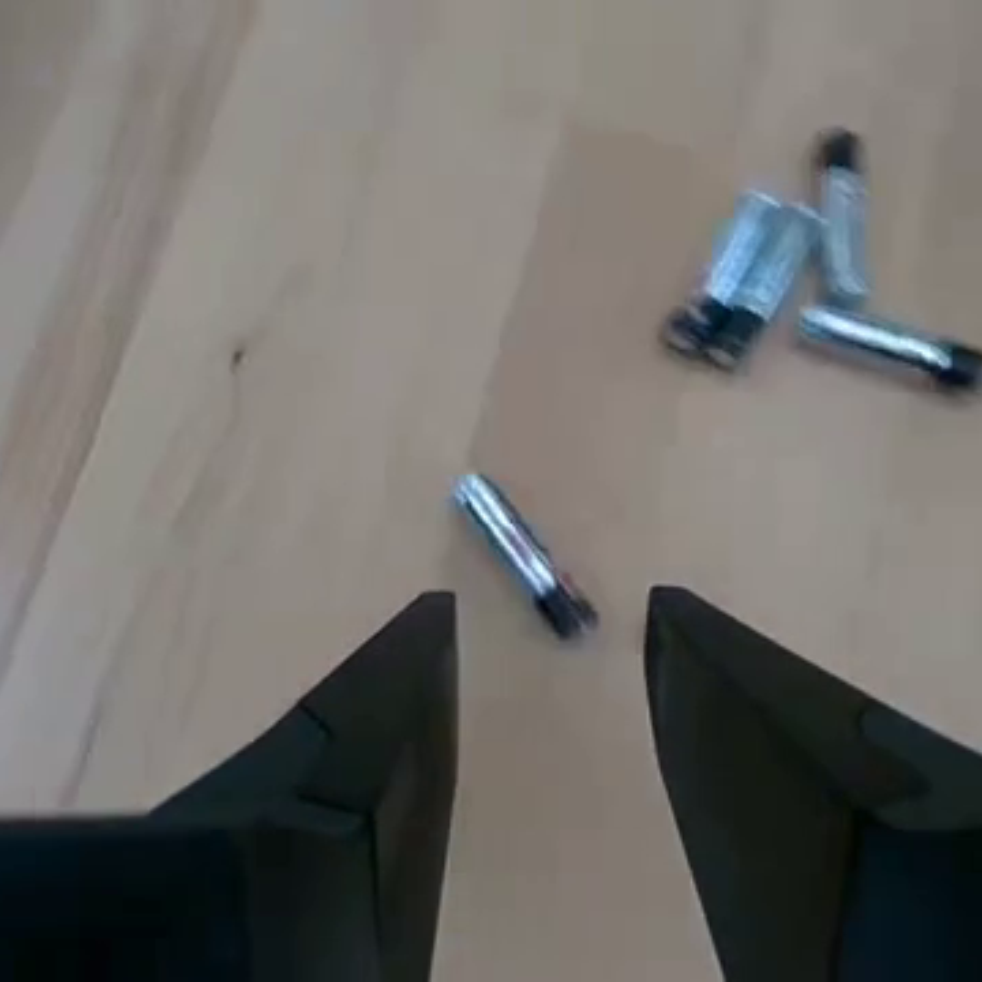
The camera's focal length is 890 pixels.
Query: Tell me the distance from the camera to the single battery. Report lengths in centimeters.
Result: 19.5
